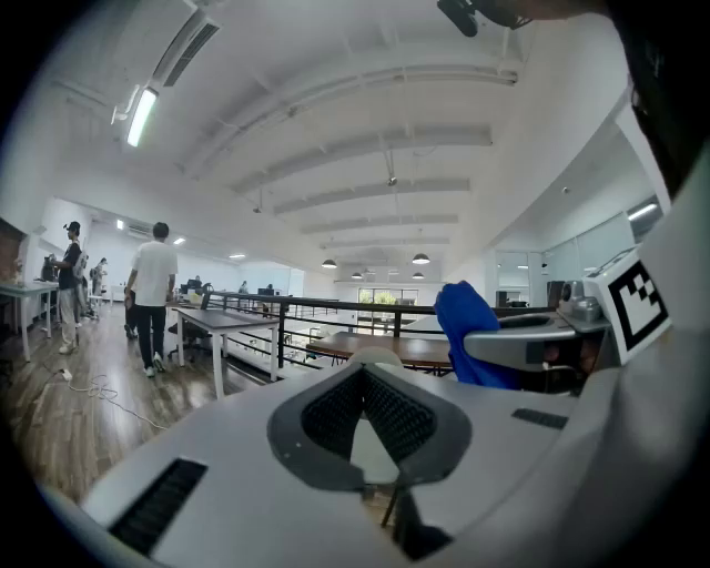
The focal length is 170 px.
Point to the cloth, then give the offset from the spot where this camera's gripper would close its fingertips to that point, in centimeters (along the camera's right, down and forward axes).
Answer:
[468, 310], offset (10.1, -2.7, 3.9)

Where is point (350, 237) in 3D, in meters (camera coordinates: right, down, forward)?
(-0.312, -1.682, 5.979)

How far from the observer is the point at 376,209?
4.442 meters

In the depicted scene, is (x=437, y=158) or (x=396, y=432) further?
(x=437, y=158)

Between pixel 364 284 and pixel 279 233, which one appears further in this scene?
pixel 364 284

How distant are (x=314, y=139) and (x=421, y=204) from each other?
2.980 metres

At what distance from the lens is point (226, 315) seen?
1695 millimetres

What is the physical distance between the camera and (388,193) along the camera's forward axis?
365.3cm

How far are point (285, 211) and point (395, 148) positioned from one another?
3454mm

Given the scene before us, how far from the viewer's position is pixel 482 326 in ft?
0.465

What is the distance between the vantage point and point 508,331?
11.7 centimetres

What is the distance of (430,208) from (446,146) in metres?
1.971

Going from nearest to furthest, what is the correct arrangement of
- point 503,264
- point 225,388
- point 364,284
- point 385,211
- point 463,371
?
point 463,371 < point 225,388 < point 503,264 < point 385,211 < point 364,284

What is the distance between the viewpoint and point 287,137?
213.0cm

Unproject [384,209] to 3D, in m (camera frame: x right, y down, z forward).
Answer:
(0.713, -2.079, 4.393)

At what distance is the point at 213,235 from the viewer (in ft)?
10.134

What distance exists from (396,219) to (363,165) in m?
2.182

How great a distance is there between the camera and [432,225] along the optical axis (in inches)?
185.12
